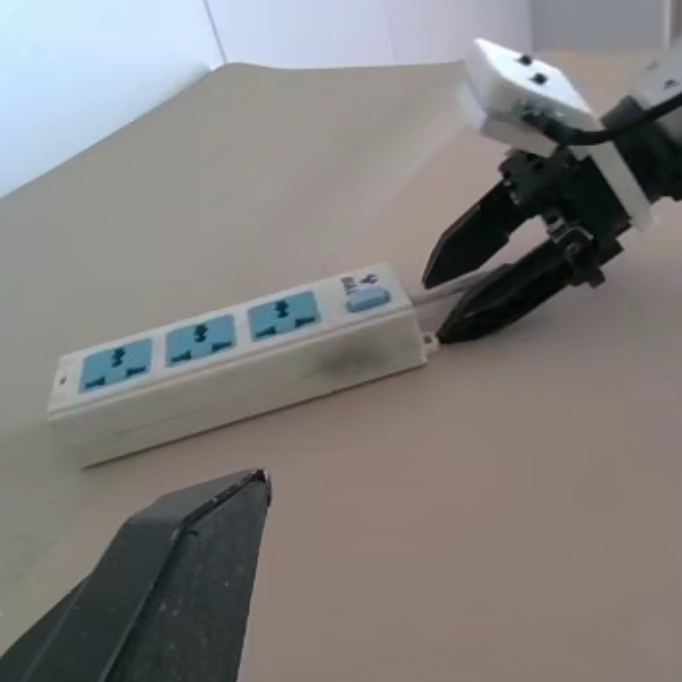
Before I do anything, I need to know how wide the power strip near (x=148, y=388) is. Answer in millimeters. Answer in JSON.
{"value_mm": 54}

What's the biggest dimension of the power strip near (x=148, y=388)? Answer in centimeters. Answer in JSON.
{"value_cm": 17.3}

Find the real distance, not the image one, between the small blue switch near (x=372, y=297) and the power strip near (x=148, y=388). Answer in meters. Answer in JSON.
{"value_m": 0.112}

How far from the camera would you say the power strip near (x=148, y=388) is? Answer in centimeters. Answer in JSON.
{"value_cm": 35.2}

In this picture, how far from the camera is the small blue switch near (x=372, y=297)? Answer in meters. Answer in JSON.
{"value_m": 0.370}

